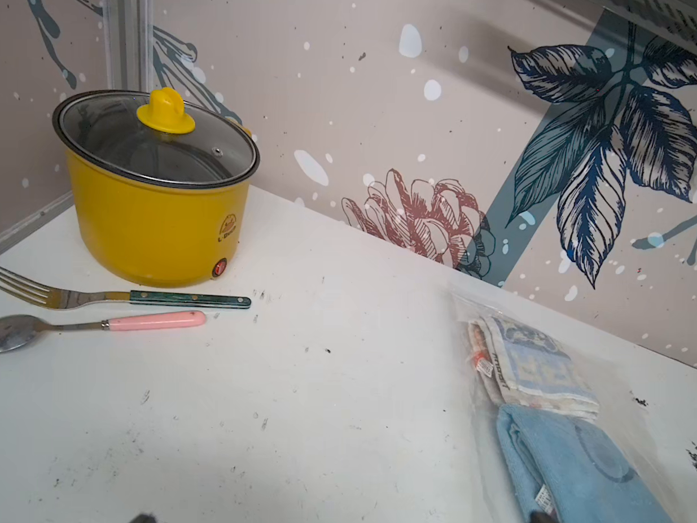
need width of the pot at [162, 162]
Answer:
171 mm.
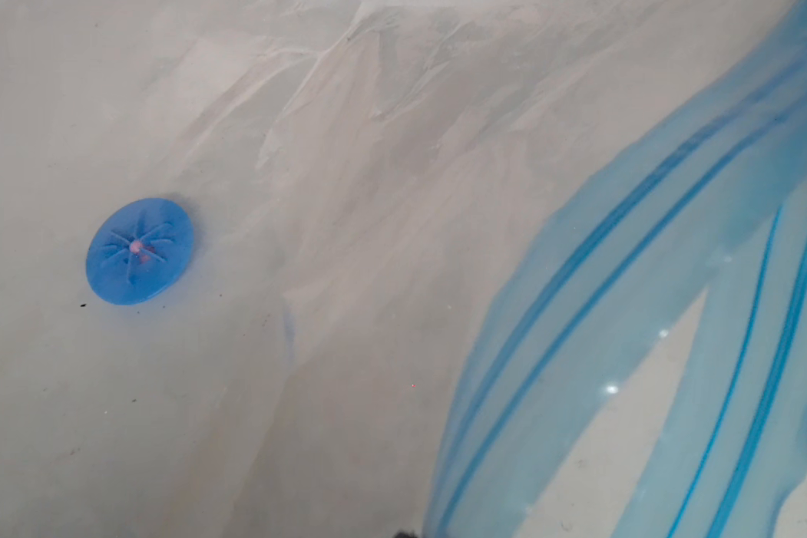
need width of the round blue valve at [142, 244]
Answer:
56 mm.
